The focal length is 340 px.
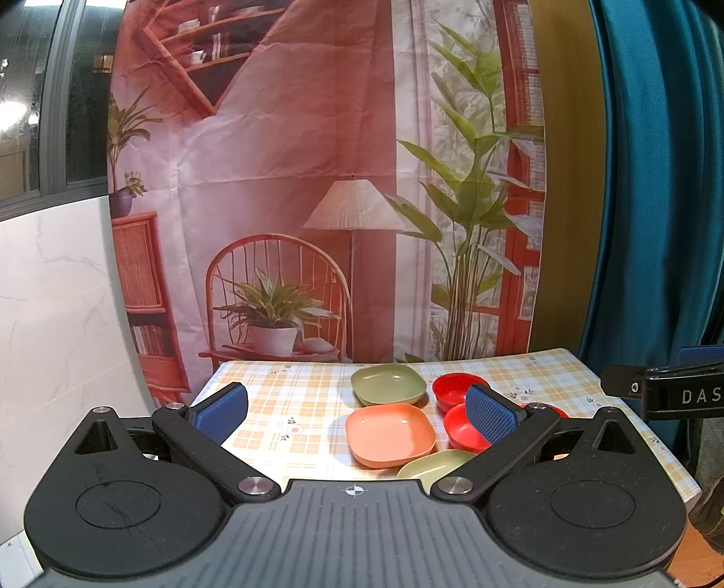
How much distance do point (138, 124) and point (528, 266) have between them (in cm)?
118.3

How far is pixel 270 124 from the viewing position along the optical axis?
2.422 feet

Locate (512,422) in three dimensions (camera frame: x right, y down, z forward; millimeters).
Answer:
(49, 37, 93)

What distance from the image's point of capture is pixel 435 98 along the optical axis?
69.4 centimetres

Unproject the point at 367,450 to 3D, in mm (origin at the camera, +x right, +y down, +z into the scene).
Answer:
(21, 250, 543)

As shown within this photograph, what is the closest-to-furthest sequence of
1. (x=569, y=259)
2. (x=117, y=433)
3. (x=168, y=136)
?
(x=117, y=433)
(x=168, y=136)
(x=569, y=259)

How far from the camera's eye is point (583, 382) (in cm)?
66.9

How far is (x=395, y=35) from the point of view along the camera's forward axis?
2.094 feet

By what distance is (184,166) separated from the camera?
78.2 cm

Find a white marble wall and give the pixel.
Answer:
(54, 294)

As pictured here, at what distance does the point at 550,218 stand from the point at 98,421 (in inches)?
38.97

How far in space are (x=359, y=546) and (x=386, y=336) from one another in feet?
2.891

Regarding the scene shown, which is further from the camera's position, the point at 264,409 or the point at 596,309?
the point at 596,309

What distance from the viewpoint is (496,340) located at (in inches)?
35.02

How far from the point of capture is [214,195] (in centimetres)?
80.8

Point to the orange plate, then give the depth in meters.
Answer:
[390, 434], 0.581 meters

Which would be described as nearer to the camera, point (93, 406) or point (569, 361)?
point (569, 361)

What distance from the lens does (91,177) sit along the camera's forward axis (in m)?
0.922

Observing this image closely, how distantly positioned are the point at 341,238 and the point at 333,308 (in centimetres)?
18.9
